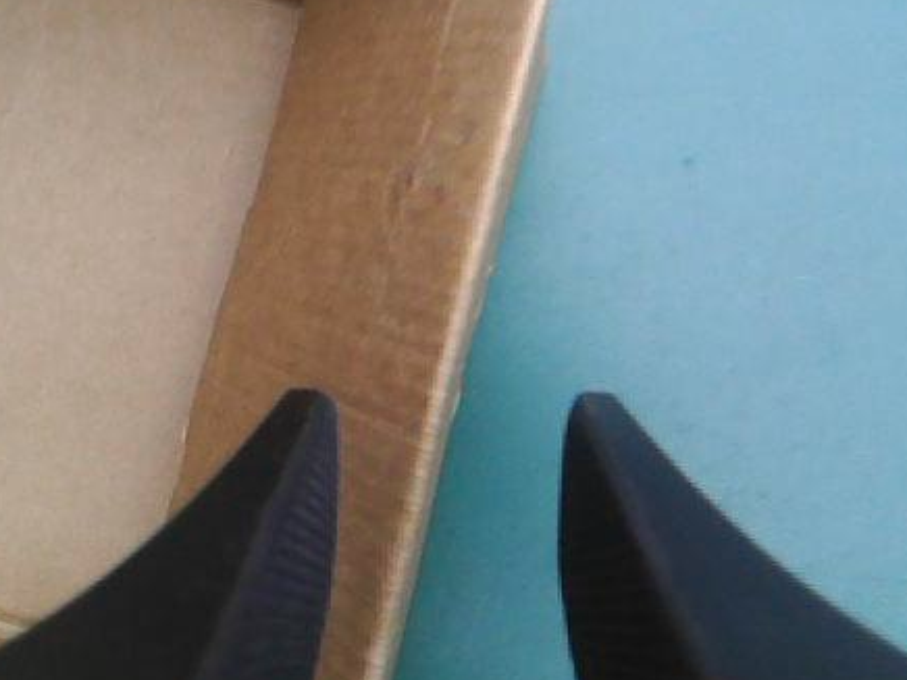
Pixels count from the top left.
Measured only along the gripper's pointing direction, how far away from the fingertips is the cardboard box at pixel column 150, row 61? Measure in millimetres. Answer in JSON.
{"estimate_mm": 171}
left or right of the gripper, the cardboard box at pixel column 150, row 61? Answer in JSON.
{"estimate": "left"}
